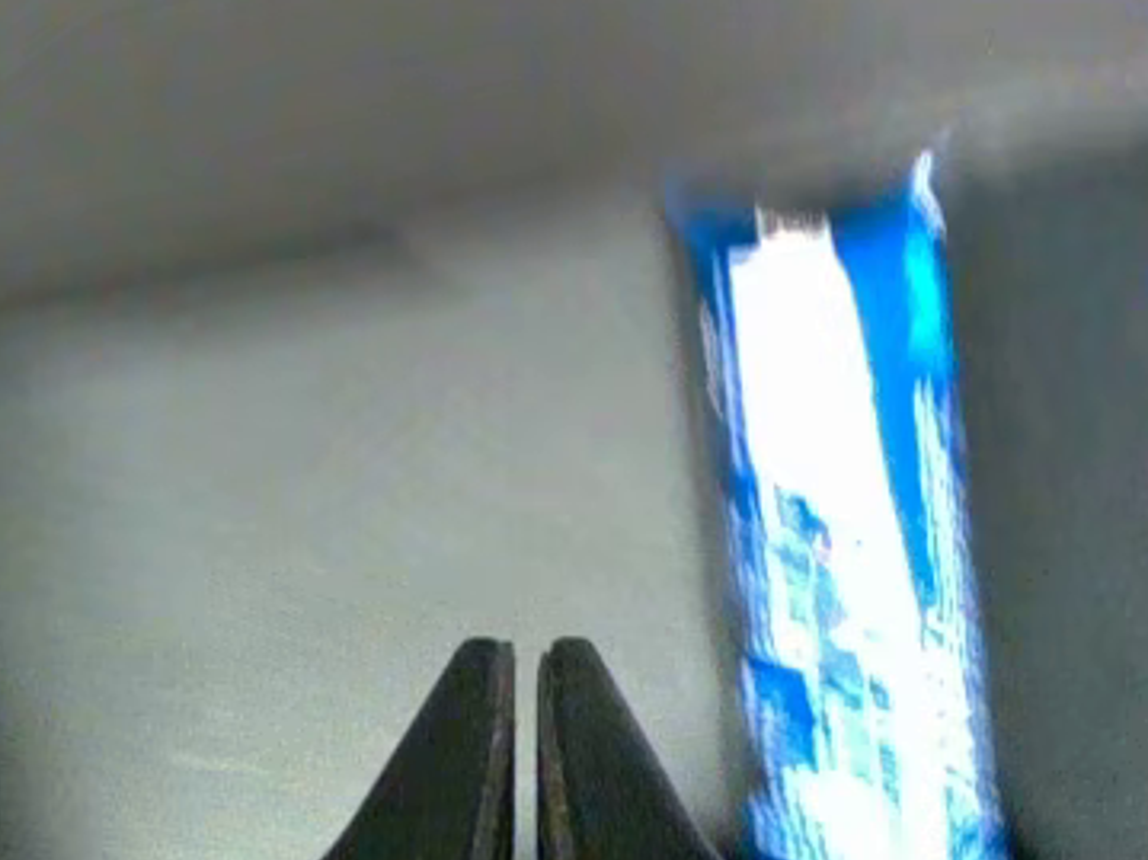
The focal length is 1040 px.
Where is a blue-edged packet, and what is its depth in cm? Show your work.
Pixel: (820, 286)
Opposite edges: (730, 553), (968, 524)
Apparent size = √((968 - 730)² + (553 - 524)²) = 240 px
True size ≈ 4.7 cm
Distance from the camera = focal length × true size / apparent size = 1040 × 4.7 / 240 = 20.4 cm
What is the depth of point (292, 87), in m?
0.184
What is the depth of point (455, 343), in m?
0.198
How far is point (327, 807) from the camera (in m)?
0.196
